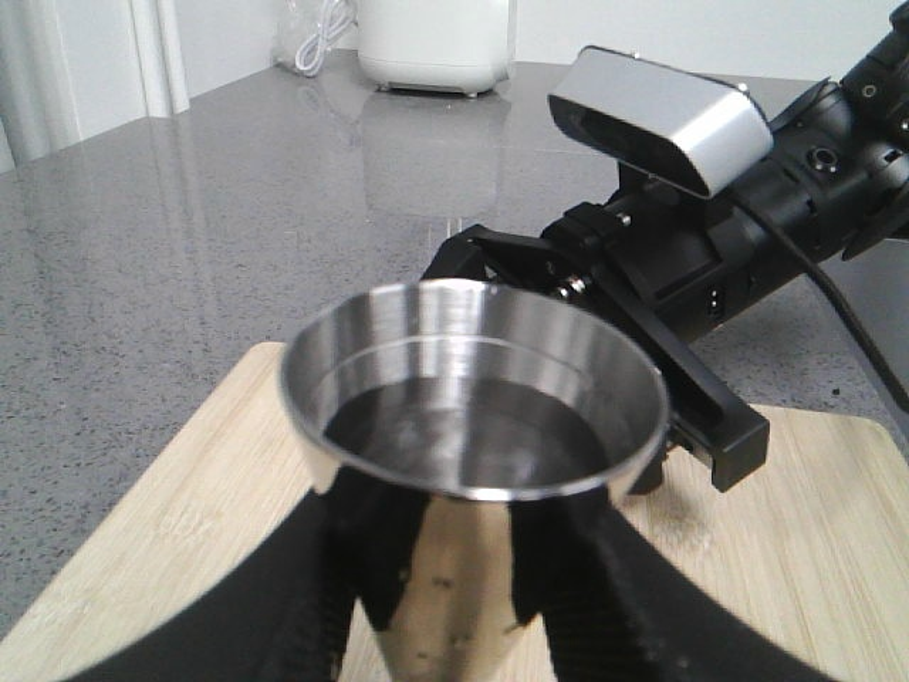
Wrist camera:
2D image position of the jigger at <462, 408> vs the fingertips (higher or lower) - higher
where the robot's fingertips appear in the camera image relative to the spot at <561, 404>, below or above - below
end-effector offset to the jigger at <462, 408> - 0.001m right; 0.021m up; 0.003m back
